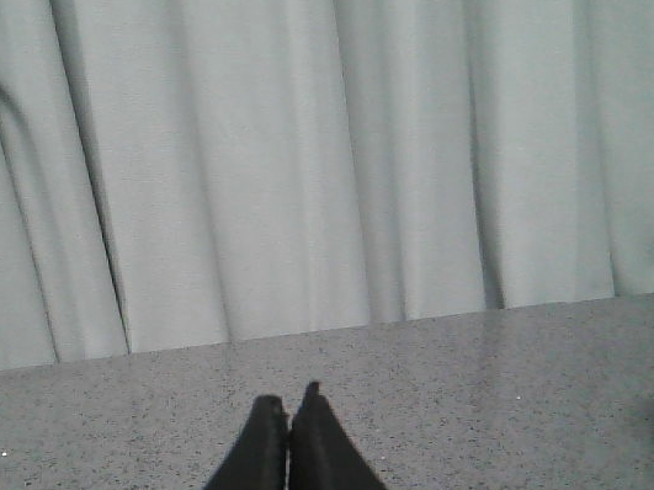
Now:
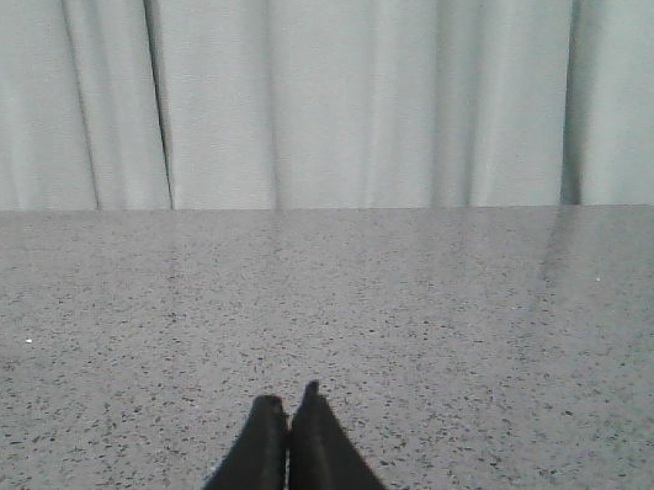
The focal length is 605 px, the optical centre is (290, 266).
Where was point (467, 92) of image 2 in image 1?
[389, 221]
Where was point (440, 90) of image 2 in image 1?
[365, 221]
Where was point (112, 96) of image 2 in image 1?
[65, 259]
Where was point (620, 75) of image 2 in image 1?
[519, 194]
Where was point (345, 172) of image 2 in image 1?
[289, 301]
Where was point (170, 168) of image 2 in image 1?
[125, 316]
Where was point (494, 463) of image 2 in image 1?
out of view
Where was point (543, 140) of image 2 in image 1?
[462, 255]
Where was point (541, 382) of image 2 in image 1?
out of view
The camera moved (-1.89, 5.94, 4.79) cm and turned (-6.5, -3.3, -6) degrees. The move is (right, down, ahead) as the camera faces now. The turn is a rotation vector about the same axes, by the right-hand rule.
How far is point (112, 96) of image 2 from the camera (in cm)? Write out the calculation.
In image 1: (65, 259)
Lens distortion: small
Corrected for the turn = (65, 259) rotated by (6.5, 3.3, 6) degrees = (107, 169)
Shift in y = 169 − 96 = 73 px
Pixels from centre = 169 − 266 = -97 px
Depth = (focal length × move down − pixels from centre × move ahead) ÷ shift = (605 × 5.94 − (-97) × 4.79) ÷ 73 = (3593.7 − (-464.63)) ÷ 73 = 4058.33 ÷ 73 = 55.6 cm
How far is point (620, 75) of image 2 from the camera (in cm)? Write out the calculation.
In image 1: (519, 194)
Lens distortion: small
Corrected for the turn = (519, 194) rotated by (6.5, 3.3, 6) degrees = (575, 148)
Shift in y = 148 − 75 = 73 px
Pixels from centre = 148 − 266 = -118 px
Depth = (focal length × move down − pixels from centre × move ahead) ÷ shift = (605 × 5.94 − (-118) × 4.79) ÷ 73 = (3593.7 − (-565.22)) ÷ 73 = 4158.92 ÷ 73 = 57.0 cm
